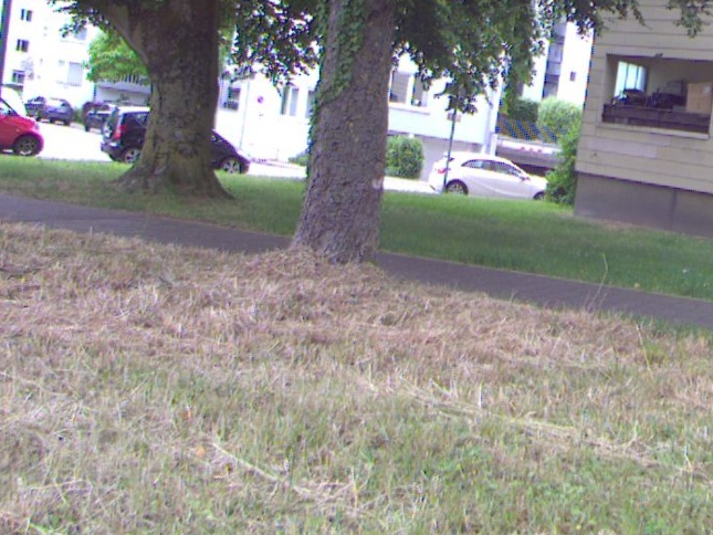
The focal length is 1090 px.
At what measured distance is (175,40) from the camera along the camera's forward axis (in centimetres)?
1620

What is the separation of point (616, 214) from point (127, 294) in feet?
50.8

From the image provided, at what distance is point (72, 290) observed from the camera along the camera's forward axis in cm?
719

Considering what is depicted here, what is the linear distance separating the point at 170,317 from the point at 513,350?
1.92 metres

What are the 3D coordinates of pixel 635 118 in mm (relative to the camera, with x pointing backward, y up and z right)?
(-21020, 2821, 5497)

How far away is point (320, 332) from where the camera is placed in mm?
6459

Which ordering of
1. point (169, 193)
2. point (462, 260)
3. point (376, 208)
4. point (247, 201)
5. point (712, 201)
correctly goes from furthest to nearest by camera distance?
point (712, 201) → point (247, 201) → point (169, 193) → point (462, 260) → point (376, 208)

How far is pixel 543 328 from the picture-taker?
22.7 feet

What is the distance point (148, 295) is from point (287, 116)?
43.0 m

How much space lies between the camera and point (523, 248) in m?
14.8

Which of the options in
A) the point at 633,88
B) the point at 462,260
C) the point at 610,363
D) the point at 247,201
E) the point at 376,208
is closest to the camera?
the point at 610,363

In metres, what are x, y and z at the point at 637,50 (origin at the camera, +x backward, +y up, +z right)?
(-20.94, 4.16, 5.52)

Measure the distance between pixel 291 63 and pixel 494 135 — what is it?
1055 inches

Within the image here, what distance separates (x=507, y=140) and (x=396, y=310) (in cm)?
4221

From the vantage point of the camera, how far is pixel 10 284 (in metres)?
7.57

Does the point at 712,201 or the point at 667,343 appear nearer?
the point at 667,343

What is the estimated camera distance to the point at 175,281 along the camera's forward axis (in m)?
7.34

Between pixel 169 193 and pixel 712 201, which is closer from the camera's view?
pixel 169 193

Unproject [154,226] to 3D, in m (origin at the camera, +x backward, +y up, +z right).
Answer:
(-13.31, 0.48, -2.23)

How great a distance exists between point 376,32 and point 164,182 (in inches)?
334

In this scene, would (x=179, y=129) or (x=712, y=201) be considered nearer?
(x=179, y=129)

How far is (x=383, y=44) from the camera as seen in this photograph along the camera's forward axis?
801 cm

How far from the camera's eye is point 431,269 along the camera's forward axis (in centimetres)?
1150
